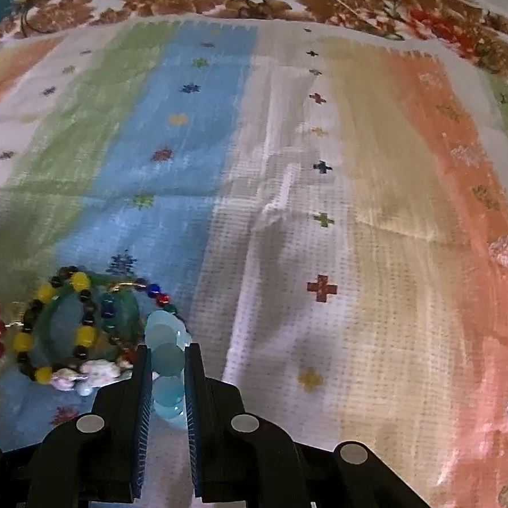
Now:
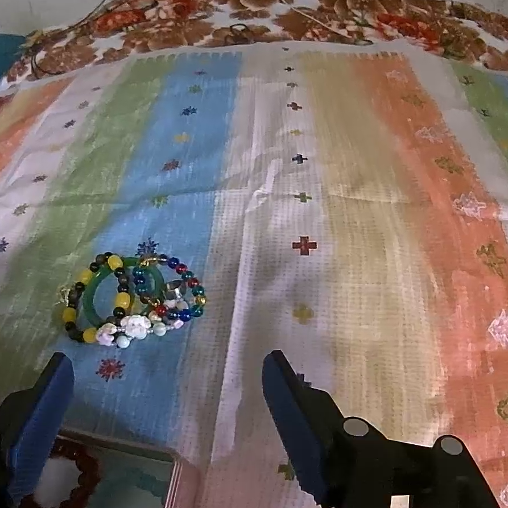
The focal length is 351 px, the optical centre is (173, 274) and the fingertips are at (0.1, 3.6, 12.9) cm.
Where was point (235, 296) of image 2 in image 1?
[229, 349]
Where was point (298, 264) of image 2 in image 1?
[312, 313]
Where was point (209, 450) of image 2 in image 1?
out of view
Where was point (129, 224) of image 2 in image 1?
[103, 229]
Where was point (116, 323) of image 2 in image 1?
[77, 368]
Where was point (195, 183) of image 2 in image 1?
[190, 183]
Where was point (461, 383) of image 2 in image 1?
[469, 469]
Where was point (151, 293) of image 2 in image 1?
[121, 331]
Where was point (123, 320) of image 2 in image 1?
[84, 365]
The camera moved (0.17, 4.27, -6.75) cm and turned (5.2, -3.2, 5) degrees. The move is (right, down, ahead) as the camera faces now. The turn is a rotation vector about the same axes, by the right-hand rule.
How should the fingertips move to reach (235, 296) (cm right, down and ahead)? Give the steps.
Match in image 1: (229, 349)
Lens distortion: small
Corrected for the turn = (229, 349) rotated by (-5.2, 3.2, -5) degrees = (259, 378)
Disparity in y = 378 - 296 = 82 px
Pixels from centre = 378 - 274 = 104 px
Depth = (focal length · move down - pixels from centre · move ahead) / disparity = (351 · 4.27 - 104 · (-6.75)) / 82 = (1498.77 - (-702)) / 82 = 2200.77 / 82 = 26.8 cm
Right of the camera = (x - centre x) · depth / focal length = (235 - 173) · 26.8 / 351 = 4.7 cm
Down from the camera = (y - centre y) · depth / focal length = (296 - 274) · 26.8 / 351 = 1.7 cm
Offset = (right, down, depth) - fingertips = (4.7, 1.7, 26.8) - (0.1, 3.6, 12.9) = (4.6, -1.9, 13.9) cm
Between the fingers? no
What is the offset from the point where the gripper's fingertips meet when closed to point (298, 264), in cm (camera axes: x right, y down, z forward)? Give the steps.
Match in image 1: (312, 313)
Lens distortion: small
Corrected for the turn = (312, 313) rotated by (-5.2, 3.2, -5) degrees = (342, 333)
Disparity in y = 333 - 264 = 69 px
Pixels from centre = 333 - 274 = 59 px
Depth = (focal length · move down - pixels from centre · move ahead) / disparity = (351 · 4.27 - 59 · (-6.75)) / 69 = (1498.77 - (-398.25)) / 69 = 1897.02 / 69 = 27.5 cm
Right of the camera ≈ 10.3 cm
Down from the camera ≈ -0.8 cm
Offset = (right, down, depth) - fingertips = (10.3, -0.8, 27.5) - (0.1, 3.6, 12.9) = (10.2, -4.4, 14.6) cm
Between the fingers? no
